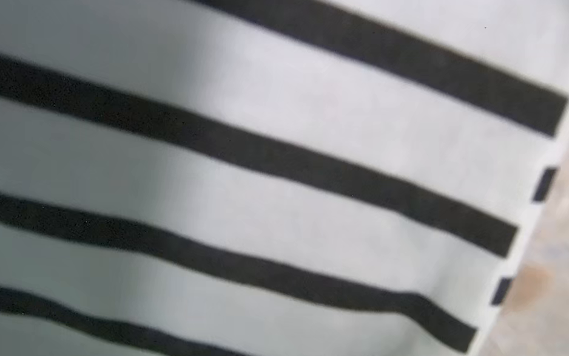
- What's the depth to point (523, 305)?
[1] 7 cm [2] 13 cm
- 1
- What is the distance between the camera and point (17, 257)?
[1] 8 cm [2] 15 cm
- 1
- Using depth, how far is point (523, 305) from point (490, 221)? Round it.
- 2 cm.
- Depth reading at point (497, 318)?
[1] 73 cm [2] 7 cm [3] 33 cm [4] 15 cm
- 2
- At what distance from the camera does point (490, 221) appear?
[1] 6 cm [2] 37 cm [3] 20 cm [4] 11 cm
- 1
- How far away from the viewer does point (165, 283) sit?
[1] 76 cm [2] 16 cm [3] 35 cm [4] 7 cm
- 4
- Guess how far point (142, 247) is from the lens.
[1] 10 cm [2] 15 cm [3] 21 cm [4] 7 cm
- 4
